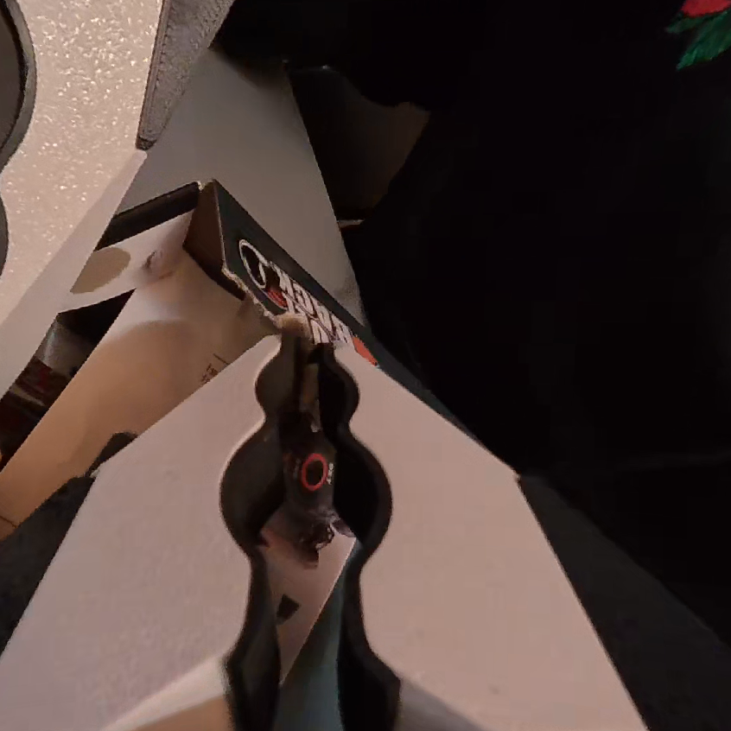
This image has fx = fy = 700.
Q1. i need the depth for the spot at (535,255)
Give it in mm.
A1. About 303 mm.

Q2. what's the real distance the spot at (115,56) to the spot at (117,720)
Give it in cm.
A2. ~10.8 cm

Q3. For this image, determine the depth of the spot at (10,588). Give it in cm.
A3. Roughly 7.4 cm from the viewpoint.

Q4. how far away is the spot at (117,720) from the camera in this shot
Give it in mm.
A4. Roughly 61 mm.

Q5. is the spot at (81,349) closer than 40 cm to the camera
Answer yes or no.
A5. Yes

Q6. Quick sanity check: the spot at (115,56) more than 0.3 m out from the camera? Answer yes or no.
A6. No

